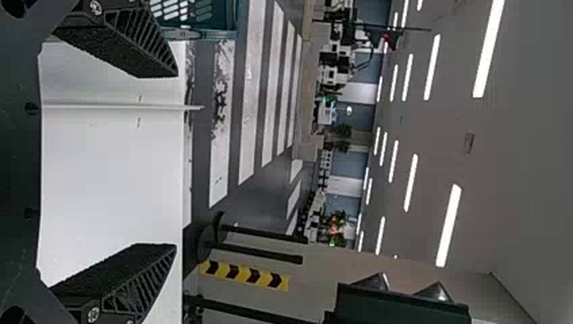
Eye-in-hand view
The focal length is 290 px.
<question>Distance of the surface at (143, 215) from the lens? (Unit: metres)</question>
<answer>~0.53 meters.</answer>
<question>Would you say the surface at (516, 174) sits under 6.6 meters away from the camera? Return a boolean.</question>
<answer>True</answer>
<question>Does the surface at (246, 143) or the surface at (227, 60) sit farther from the camera?</question>
<answer>The surface at (246, 143).</answer>
